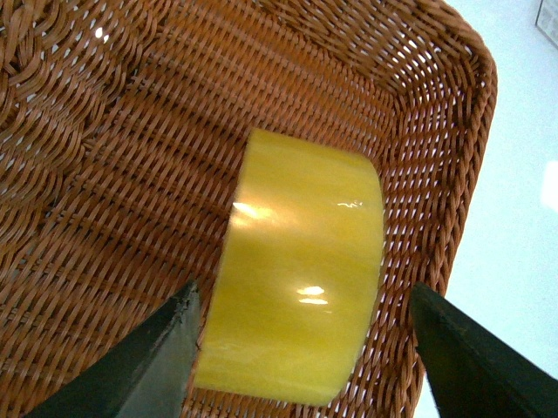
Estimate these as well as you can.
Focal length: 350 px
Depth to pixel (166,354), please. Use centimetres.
7.4 centimetres
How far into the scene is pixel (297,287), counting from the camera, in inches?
3.7 inches
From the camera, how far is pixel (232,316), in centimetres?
9.4 centimetres
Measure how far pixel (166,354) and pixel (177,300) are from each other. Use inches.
0.6 inches
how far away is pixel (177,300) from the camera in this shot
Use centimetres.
8.7 centimetres
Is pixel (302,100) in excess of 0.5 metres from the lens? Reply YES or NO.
NO
